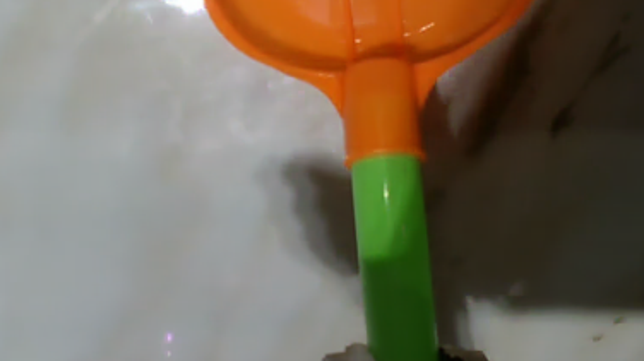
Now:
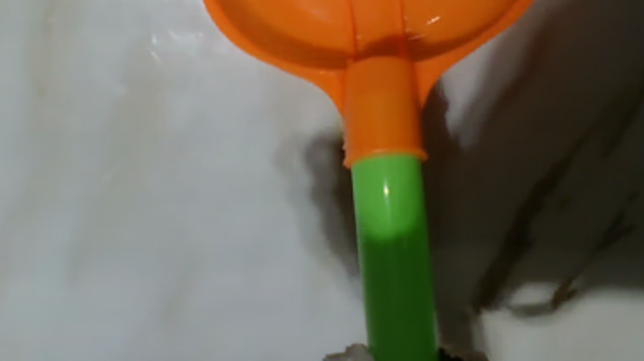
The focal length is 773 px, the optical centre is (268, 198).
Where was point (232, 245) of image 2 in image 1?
[232, 84]
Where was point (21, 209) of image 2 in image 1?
[13, 52]
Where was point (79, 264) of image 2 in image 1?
[74, 111]
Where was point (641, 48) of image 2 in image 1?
out of view
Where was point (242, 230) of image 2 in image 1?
[243, 66]
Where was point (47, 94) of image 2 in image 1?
out of view
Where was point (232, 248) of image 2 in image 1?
[232, 87]
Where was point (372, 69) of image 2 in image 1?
moved
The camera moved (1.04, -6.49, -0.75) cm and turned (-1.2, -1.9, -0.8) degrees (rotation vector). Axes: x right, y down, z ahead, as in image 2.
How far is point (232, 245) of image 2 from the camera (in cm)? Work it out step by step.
Same point in image 1: (232, 84)
Lens distortion: small
Without the rotation = (232, 84) rotated by (1.2, 1.9, 0.8) degrees = (259, 67)
Shift in y = 67 - 245 = -178 px
Pixels from centre = 67 - 198 = -131 px
Depth = (focal length * move down - pixels from centre * move ahead) / shift = (773 * (-6.49) - (-131) * (-0.75)) / (-178) = (-5016.77 - 98.25) / (-178) = -5115.02 / (-178) = 28.7 cm
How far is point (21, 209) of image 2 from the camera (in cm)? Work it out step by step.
Same point in image 1: (13, 52)
Lens distortion: small
Without the rotation = (13, 52) rotated by (1.2, 1.9, 0.8) degrees = (42, 33)
Shift in y = 33 - 209 = -176 px
Pixels from centre = 33 - 198 = -165 px
Depth = (focal length * move down - pixels from centre * move ahead) / shift = (773 * (-6.49) - (-165) * (-0.75)) / (-176) = (-5016.77 - 123.75) / (-176) = -5140.52 / (-176) = 29.2 cm
